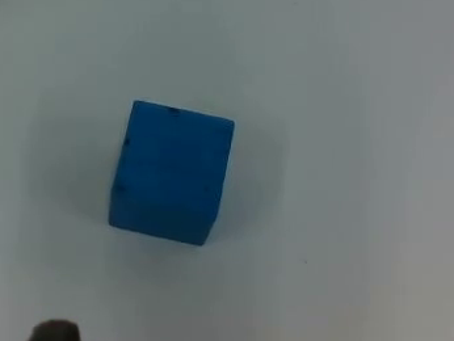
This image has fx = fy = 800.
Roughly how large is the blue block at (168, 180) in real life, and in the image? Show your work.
Actual span ~ 6.8 cm
Edges: (157, 237), (184, 109)
Span in the image = sqrt((184 - 157)**2 + (237 - 109)**2) = 131 px
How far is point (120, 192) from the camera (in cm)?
36.6
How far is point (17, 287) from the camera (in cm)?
39.6
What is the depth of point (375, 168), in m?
0.431
